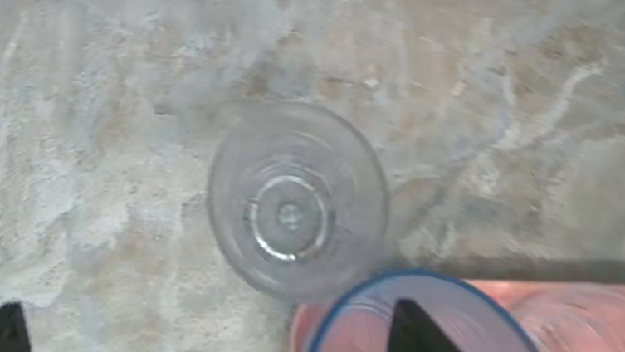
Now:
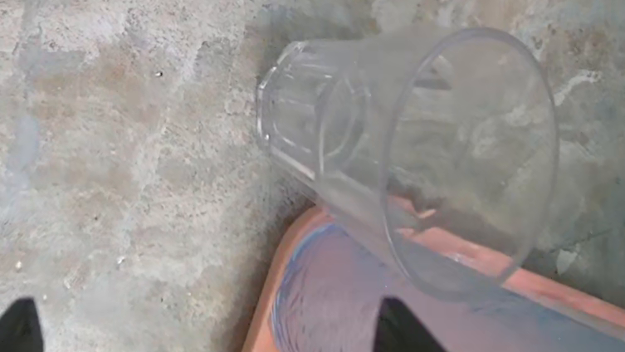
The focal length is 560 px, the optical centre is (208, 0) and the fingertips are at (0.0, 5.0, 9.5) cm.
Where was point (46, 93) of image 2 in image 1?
[91, 277]
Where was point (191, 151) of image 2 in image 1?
[200, 283]
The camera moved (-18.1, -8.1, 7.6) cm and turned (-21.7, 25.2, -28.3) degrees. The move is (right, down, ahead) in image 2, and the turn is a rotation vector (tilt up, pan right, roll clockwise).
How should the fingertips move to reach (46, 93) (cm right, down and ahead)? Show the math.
Match in image 1: (91, 277)
Lens distortion: small
Corrected for the turn = (91, 277) rotated by (21.7, -25.2, 28.3) degrees = (-273, -79)
Shift in x = -273 - 46 = -319 px
Pixels from centre = -273 - 208 = -481 px
Depth = (focal length * move right - pixels from centre * move ahead) / shift = (560 * (-18.1) - (-481) * 7.6) / (-319) = (-10136 - (-3655.6)) / (-319) = -6480.4 / (-319) = 20.3 cm
Right of the camera: about -5.8 cm
Down from the camera: about 3.1 cm
Offset = (right, down, depth) - fingertips = (-5.8, 3.1, 20.3) - (0.0, 5.0, 9.5) = (-5.8, -1.9, 10.8) cm
Between the fingers? no
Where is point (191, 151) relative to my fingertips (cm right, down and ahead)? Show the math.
Match in image 1: (200, 283)
Lens distortion: small
Corrected for the turn = (200, 283) rotated by (21.7, -25.2, 28.3) degrees = (-137, -23)
Shift in x = -137 - 191 = -328 px
Pixels from centre = -137 - 208 = -345 px
Depth = (focal length * move right - pixels from centre * move ahead) / shift = (560 * (-18.1) - (-345) * 7.6) / (-328) = (-10136 - (-2622)) / (-328) = -7514 / (-328) = 22.9 cm
Right of the camera: about -0.7 cm
Down from the camera: about 5.8 cm
Offset = (right, down, depth) - fingertips = (-0.7, 5.8, 22.9) - (0.0, 5.0, 9.5) = (-0.7, 0.8, 13.4) cm
Between the fingers? no
